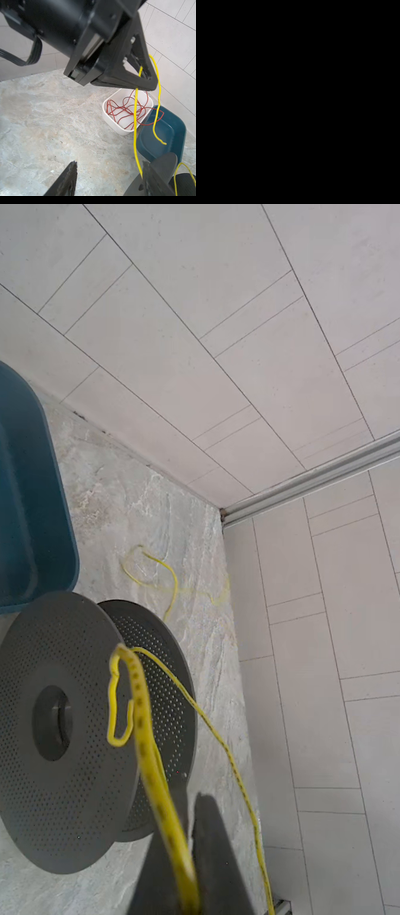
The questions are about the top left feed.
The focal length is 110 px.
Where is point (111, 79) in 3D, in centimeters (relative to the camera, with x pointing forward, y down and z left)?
(9.9, -1.5, -1.2)

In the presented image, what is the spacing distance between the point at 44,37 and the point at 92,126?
38.5cm

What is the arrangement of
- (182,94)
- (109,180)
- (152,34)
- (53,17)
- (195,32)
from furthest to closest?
(152,34) → (182,94) → (195,32) → (109,180) → (53,17)

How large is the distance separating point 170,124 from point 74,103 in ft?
1.526

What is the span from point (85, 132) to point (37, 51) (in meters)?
0.365

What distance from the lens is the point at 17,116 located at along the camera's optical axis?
42.4cm

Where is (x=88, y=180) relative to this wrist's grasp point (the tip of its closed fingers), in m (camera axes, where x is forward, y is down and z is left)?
(0.240, 0.181, 0.036)

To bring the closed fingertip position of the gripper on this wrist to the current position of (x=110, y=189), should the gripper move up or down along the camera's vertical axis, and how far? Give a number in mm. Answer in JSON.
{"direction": "down", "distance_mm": 210}

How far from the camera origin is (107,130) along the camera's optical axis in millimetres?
442

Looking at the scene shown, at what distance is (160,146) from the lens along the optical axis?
16.99 inches

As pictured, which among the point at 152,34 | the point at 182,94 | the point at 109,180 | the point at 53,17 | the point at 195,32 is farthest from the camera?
the point at 152,34

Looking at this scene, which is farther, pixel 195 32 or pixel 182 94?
pixel 182 94

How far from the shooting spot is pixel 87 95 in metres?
0.541

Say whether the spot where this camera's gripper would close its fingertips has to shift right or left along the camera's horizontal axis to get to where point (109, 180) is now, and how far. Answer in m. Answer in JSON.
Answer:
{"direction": "right", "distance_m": 0.030}

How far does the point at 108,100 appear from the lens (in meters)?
0.470

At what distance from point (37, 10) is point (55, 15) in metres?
0.011

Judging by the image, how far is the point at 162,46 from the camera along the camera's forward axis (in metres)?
0.528

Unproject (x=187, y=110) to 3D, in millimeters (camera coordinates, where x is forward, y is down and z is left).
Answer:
(512, 61, -453)

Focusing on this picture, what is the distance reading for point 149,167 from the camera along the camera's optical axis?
7.4cm

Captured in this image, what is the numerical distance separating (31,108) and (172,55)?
0.653 meters

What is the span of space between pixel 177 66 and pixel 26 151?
26.85 inches

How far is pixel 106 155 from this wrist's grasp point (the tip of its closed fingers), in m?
0.324

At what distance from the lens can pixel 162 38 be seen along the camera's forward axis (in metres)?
0.522

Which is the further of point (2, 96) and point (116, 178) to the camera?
point (2, 96)

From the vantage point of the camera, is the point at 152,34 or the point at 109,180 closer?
the point at 109,180

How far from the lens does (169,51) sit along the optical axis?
51.0 centimetres

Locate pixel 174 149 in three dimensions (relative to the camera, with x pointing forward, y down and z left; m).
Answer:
(0.406, 0.196, -0.312)
